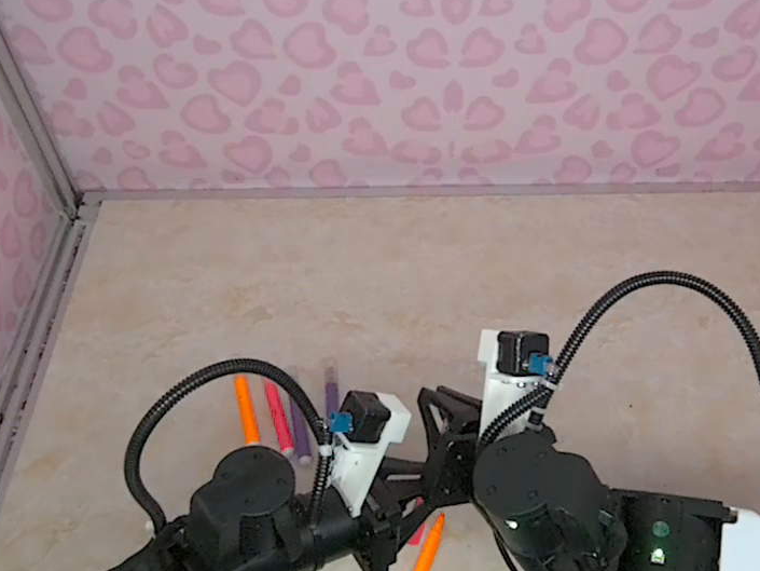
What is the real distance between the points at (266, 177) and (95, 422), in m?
0.448
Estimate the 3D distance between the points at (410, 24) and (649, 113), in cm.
37.6
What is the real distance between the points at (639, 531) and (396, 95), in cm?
75.7
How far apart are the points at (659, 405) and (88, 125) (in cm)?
87.7
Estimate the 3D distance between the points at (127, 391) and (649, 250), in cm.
74.1
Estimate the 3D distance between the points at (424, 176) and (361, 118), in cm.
14.8
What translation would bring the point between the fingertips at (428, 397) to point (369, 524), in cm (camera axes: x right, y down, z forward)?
-4.7, 8.1, -8.5
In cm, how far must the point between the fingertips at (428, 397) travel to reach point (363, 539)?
13.0
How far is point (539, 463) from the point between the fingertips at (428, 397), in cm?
20.6
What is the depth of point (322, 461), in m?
0.594
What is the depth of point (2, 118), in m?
1.100
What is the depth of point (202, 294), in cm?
112.3
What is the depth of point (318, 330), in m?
1.073
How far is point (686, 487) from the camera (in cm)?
93.6
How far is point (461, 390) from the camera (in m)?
1.018
